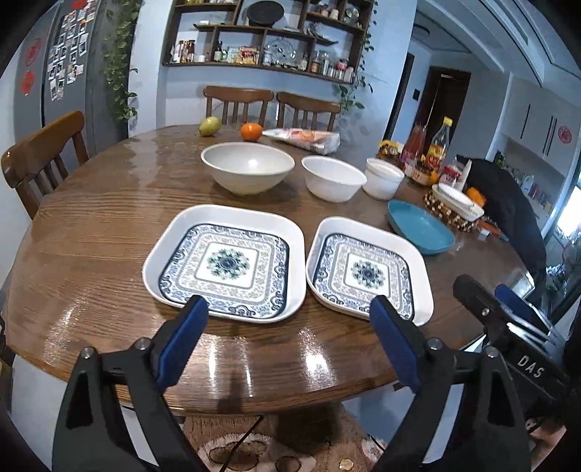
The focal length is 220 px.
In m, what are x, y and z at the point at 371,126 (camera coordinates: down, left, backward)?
(-0.898, -0.649, -1.575)

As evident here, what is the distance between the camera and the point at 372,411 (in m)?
0.668

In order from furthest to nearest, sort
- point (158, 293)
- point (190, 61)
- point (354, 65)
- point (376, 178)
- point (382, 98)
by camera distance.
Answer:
point (382, 98)
point (354, 65)
point (190, 61)
point (376, 178)
point (158, 293)

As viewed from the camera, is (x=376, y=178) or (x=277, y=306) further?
(x=376, y=178)

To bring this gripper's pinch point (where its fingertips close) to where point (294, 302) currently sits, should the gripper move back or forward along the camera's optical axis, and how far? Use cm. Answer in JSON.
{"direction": "forward", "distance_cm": 5.2}

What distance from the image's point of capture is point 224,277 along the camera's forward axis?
201 mm

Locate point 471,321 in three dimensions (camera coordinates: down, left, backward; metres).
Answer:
(0.112, -0.238, -0.208)

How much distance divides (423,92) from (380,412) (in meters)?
4.085

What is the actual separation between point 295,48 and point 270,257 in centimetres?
152.4

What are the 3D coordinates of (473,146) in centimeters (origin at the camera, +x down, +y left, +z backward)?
(-114.0, -230.0, -193.1)

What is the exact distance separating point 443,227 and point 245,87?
147.8 cm

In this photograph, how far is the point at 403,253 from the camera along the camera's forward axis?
0.917ft

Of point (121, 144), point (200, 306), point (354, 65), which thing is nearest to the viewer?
point (200, 306)

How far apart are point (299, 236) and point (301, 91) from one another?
1.496 m

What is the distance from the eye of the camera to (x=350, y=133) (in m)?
1.593

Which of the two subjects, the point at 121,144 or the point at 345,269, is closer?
the point at 345,269

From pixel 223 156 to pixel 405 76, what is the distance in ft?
12.084

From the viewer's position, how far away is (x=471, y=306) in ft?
0.344

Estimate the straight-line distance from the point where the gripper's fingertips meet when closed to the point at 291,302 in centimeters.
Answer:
6.3

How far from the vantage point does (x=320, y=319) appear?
7.47 inches

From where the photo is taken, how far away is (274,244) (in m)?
0.250

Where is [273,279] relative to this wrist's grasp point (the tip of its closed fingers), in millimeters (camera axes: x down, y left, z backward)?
(6, 17, -81)

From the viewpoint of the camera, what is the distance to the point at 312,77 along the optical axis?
127.3 centimetres

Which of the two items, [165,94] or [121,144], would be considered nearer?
[121,144]

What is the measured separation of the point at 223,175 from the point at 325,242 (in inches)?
6.03

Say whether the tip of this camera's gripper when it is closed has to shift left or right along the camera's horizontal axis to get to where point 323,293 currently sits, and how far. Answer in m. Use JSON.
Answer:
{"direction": "right", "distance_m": 0.031}

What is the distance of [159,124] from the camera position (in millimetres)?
1201
